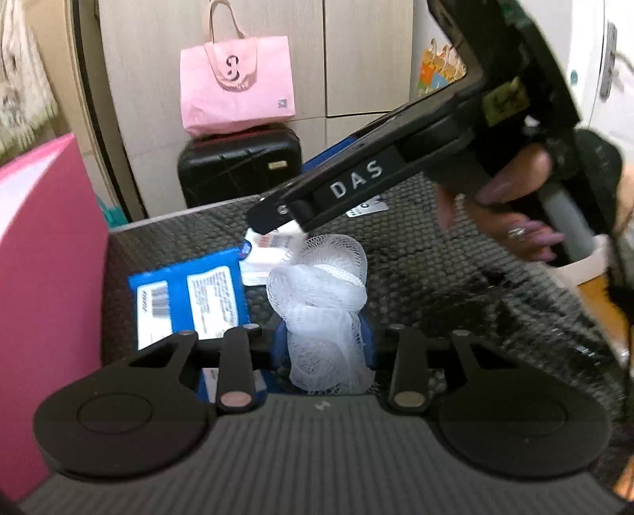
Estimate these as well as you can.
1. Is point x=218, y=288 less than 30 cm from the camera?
Yes.
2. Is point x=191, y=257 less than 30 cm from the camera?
Yes.
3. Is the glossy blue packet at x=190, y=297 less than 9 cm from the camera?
No.
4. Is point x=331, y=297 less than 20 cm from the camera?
Yes.
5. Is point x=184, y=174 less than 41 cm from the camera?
No.
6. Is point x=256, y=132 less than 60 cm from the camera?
No.
